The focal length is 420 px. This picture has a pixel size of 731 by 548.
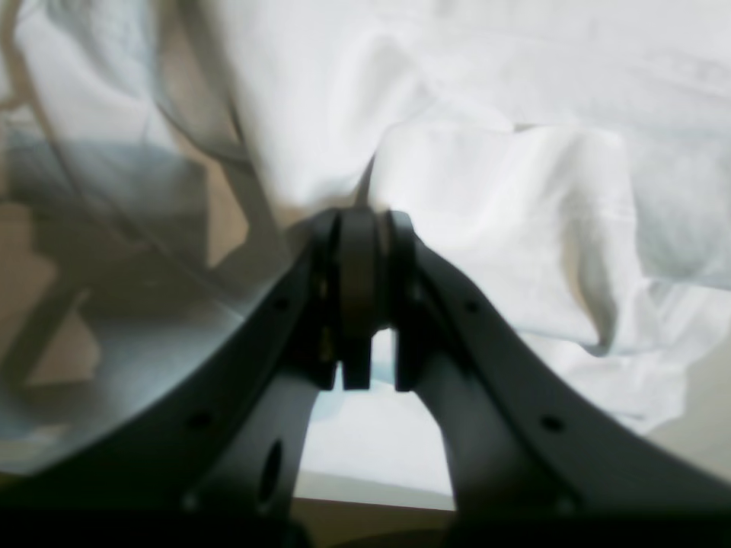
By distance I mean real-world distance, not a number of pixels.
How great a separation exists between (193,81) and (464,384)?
102 millimetres

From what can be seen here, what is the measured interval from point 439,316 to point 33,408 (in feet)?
0.501

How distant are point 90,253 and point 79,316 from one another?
0.024m

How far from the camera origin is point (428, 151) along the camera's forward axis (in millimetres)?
128

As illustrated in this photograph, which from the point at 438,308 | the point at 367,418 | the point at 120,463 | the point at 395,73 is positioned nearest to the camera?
the point at 120,463

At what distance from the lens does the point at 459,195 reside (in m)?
0.133

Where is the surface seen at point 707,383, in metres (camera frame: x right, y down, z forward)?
(0.215, 0.069, 0.255)

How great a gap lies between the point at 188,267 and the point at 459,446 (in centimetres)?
9.5

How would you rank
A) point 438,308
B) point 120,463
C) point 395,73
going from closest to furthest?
point 120,463 < point 438,308 < point 395,73

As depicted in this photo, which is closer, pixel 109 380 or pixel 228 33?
pixel 228 33

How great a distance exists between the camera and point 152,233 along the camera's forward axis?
0.406 feet

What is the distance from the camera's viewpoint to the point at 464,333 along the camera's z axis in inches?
2.94

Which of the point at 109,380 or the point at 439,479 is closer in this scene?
the point at 109,380

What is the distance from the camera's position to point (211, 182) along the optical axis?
0.120 m

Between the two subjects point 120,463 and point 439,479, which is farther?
point 439,479

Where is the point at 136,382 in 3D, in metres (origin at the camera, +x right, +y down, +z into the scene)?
(-0.084, 0.040, 0.154)

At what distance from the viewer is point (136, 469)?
0.050 meters

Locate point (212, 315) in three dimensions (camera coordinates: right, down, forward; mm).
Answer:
(-51, 14, 140)

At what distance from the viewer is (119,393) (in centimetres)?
15.5

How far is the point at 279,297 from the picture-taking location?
0.087 metres

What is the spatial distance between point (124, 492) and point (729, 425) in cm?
37.4

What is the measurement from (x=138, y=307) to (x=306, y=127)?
0.084 meters

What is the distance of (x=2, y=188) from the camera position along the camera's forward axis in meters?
0.121
